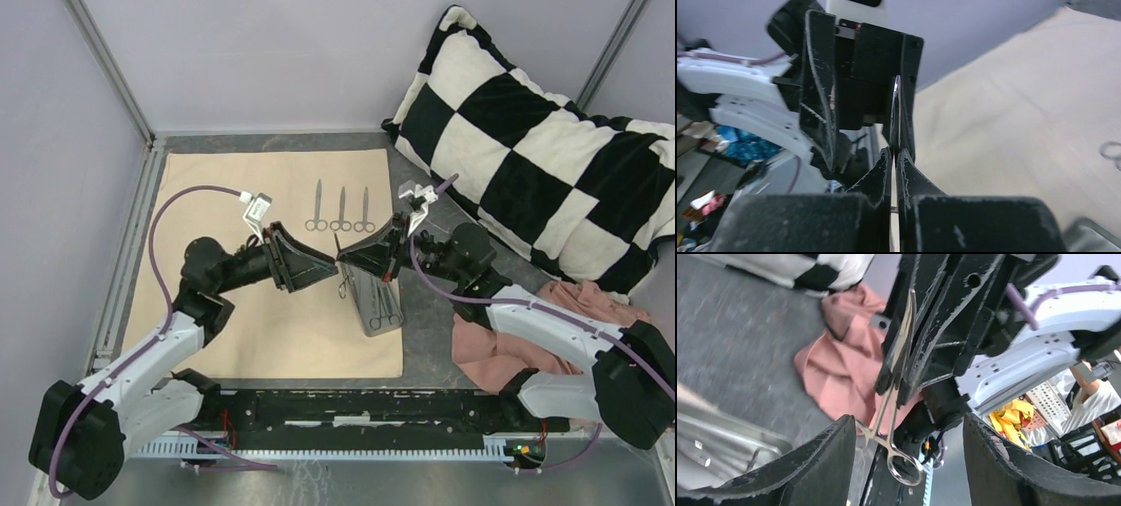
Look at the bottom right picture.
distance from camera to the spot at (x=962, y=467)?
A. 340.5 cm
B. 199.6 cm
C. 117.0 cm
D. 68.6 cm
D. 68.6 cm
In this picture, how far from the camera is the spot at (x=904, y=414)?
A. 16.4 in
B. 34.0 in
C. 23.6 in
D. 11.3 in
C. 23.6 in
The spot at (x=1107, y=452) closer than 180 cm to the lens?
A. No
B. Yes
A. No
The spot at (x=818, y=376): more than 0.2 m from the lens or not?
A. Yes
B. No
A. Yes
